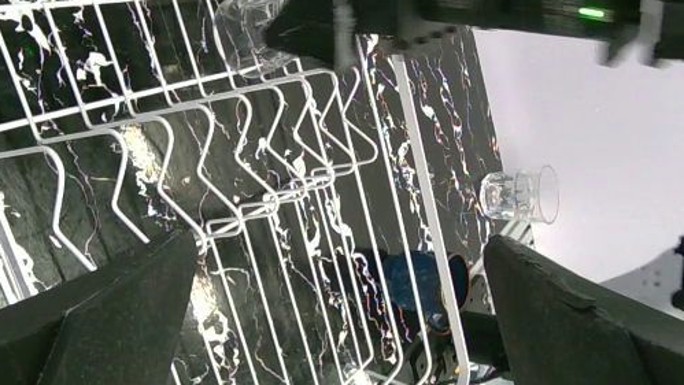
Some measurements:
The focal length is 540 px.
What is the Euclidean distance from the gripper fingertips to the dish rack at <107, 132>? (in centimetres) Roughly is fine.
26 cm
